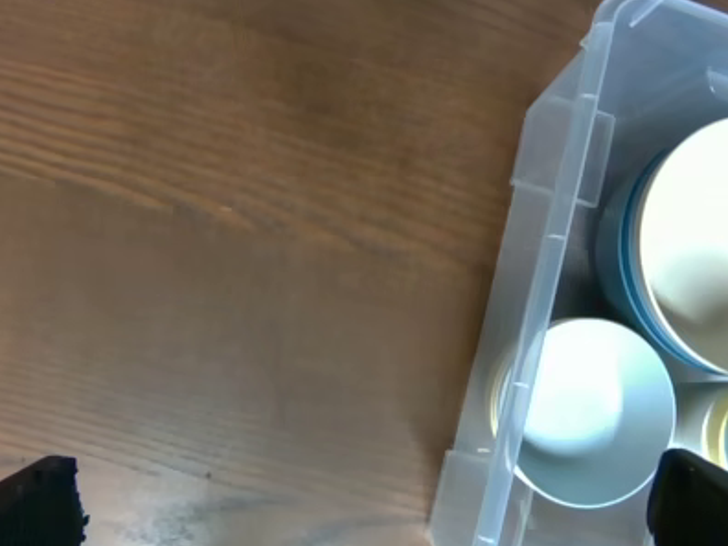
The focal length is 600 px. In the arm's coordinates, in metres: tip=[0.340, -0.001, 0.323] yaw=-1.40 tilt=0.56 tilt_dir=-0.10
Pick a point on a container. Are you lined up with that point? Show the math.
Container: at (677, 67)
Where the gripper would land: (271, 357)
Error right in the image ≈ 0.257 m
Error up in the image ≈ 0.193 m
Image right, in the arm's axes = (cos(yaw), sin(yaw)) = (cos(-1.40), sin(-1.40)) = (0.170, -0.985)
Image up, in the arm's axes = (-sin(yaw), cos(yaw)) = (0.985, 0.170)
Move = error right * image right + error up * image up = 0.257 * (0.170, -0.985) + 0.193 * (0.985, 0.170) = (0.234, -0.220) m
Target = tip + move = (0.340, -0.001) + (0.234, -0.220) = (0.574, -0.221) m
Length of the move = sqrt(0.234^2 + (-0.220)^2) = 0.321 m
Lined up (within 0.02 m)? 0.321 >= 0.02, so no
